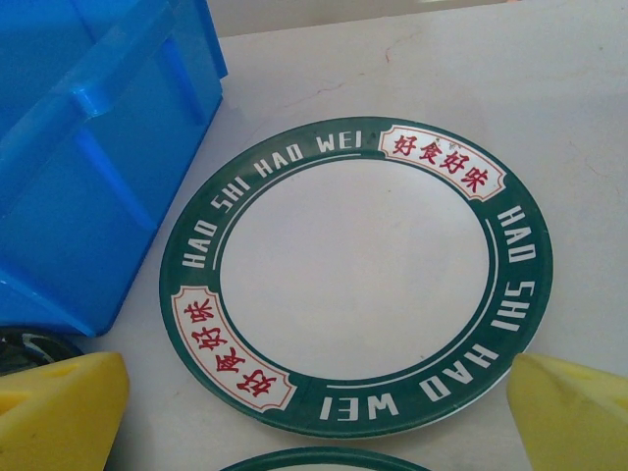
[request] Camera-to-spot at pixel (255, 136) range?
[A] 607 mm
[B] 58 mm
[C] 127 mm
[D] 277 mm
[reply] [D] 277 mm
[request] What is the direct line distance between the spot at pixel (166, 235) and the spot at pixel (160, 184)?
[A] 30 mm
[B] 16 mm
[reply] [A] 30 mm
[request] Measure the spot at pixel (476, 212) to the spot at pixel (335, 199), straight line.
[A] 74 mm
[B] 35 mm
[reply] [A] 74 mm
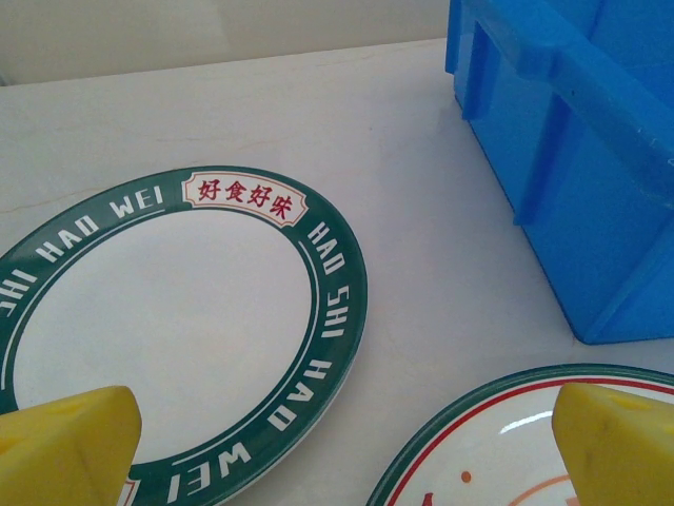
[request] Camera-to-spot at pixel (77, 17) range?
[A] 373 mm
[B] 561 mm
[reply] [A] 373 mm
[request] What is the direct line distance between the spot at pixel (425, 140) and the spot at pixel (401, 31)?
[A] 113 mm
[B] 65 mm
[C] 194 mm
[reply] [C] 194 mm
[request] Measure the spot at pixel (636, 296) to the spot at pixel (299, 475), straight line.
[A] 128 mm
[B] 244 mm
[reply] [A] 128 mm
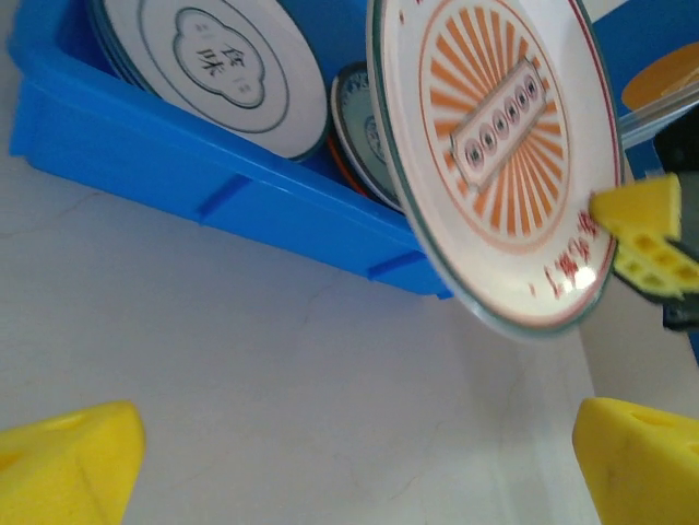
[request] Camera-to-spot at pixel (348, 158) range?
[A] 352 mm
[B] 660 mm
[reply] [A] 352 mm
[request] What is the direct line distance between the spot at pixel (248, 424) and the spot at pixel (98, 142)?
[A] 176 mm
[B] 364 mm
[C] 85 mm
[reply] [A] 176 mm
[request] Measure the spot at pixel (141, 229) to the spot at pixel (320, 46), straight line.
[A] 242 mm
[B] 118 mm
[reply] [A] 242 mm
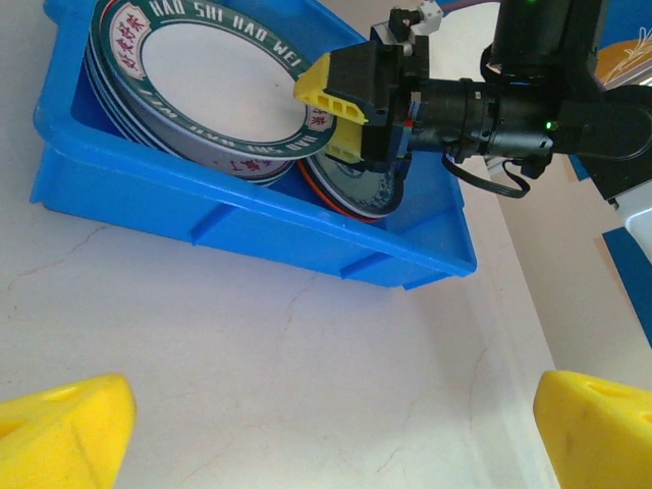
[request] Camera-to-spot at pixel (291, 213) range?
[A] 248 mm
[B] 1129 mm
[C] 2408 mm
[D] 529 mm
[reply] [A] 248 mm
[request] What is the direct line distance between the spot at pixel (150, 120) and the spot at pixel (235, 126)?
[A] 58 mm
[B] 28 mm
[C] 14 mm
[reply] [A] 58 mm
[request] Measure the spot at pixel (23, 177) to the spot at pixel (349, 33), straight line.
[A] 164 mm
[B] 87 mm
[C] 308 mm
[reply] [C] 308 mm
